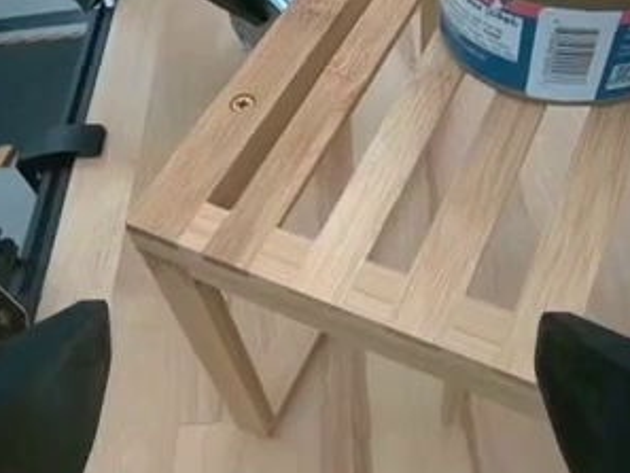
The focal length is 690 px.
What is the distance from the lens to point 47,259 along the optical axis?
15.78 inches

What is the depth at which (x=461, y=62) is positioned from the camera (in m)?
0.216

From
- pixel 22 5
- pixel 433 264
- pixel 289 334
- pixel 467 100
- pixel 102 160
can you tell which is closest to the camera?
pixel 433 264

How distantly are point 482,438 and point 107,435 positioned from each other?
17.9 centimetres

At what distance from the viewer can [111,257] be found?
39.7 cm

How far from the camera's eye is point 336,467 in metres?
0.316

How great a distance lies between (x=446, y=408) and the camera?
0.327 m

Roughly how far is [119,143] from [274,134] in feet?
0.866

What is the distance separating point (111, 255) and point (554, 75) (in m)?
0.282

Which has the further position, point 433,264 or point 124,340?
point 124,340

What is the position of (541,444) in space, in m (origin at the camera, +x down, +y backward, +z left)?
(0.092, -0.314, -0.100)

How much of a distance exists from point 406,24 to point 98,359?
6.96 inches

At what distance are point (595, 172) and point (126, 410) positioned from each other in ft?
0.821

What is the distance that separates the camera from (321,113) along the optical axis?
0.214 m

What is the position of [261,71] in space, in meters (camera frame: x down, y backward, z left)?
(-0.056, -0.228, 0.018)

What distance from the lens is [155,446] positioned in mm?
330

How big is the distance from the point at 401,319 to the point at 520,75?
0.081 meters

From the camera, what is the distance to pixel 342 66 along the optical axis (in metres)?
0.225

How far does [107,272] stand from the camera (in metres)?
0.391

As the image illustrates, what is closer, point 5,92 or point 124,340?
point 124,340

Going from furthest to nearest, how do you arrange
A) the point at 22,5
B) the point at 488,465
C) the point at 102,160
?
the point at 22,5 → the point at 102,160 → the point at 488,465

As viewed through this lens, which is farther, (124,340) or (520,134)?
(124,340)

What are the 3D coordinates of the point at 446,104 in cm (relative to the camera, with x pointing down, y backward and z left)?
(-4.0, -21.2, -4.0)
